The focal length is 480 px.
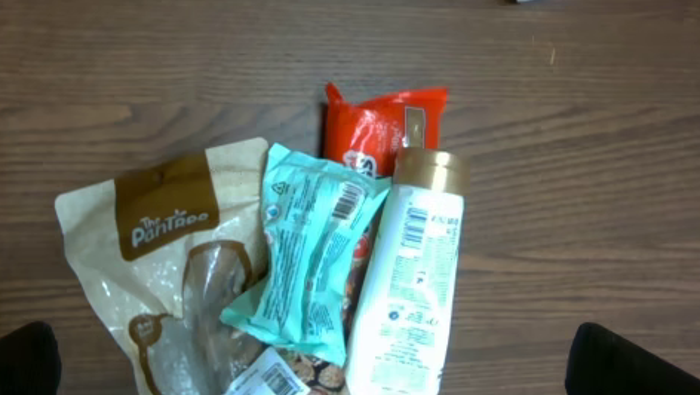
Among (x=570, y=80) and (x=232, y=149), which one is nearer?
(x=232, y=149)

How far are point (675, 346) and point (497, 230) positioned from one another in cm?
19.0

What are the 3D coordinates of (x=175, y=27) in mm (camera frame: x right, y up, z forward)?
(-131, 127, 346)

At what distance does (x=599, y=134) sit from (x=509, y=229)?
11.9 cm

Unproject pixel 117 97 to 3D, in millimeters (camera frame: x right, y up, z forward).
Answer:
(-169, 73, 334)

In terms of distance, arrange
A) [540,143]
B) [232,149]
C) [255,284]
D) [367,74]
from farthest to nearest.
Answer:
[540,143] > [367,74] > [232,149] > [255,284]

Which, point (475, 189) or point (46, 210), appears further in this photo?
point (475, 189)

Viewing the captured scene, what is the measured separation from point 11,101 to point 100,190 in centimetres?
8.9

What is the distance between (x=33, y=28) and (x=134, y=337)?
0.231 meters

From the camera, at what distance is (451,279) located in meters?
0.319

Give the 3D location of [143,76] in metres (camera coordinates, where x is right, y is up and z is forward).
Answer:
(-0.153, 0.089, 0.339)

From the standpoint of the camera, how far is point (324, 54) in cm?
37.3

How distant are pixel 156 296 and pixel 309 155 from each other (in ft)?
0.486

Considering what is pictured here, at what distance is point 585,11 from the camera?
16.96 inches

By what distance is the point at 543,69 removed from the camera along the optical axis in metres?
0.419

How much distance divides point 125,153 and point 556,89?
35.3 centimetres

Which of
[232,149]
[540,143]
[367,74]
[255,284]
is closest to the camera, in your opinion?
[255,284]

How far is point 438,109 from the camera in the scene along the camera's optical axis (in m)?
0.363

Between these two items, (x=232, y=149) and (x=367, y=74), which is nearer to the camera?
(x=232, y=149)

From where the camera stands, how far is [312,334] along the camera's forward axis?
0.998 ft

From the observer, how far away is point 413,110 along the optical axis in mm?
353

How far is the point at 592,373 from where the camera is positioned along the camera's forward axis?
0.088 m

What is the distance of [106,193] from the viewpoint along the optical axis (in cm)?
32.7
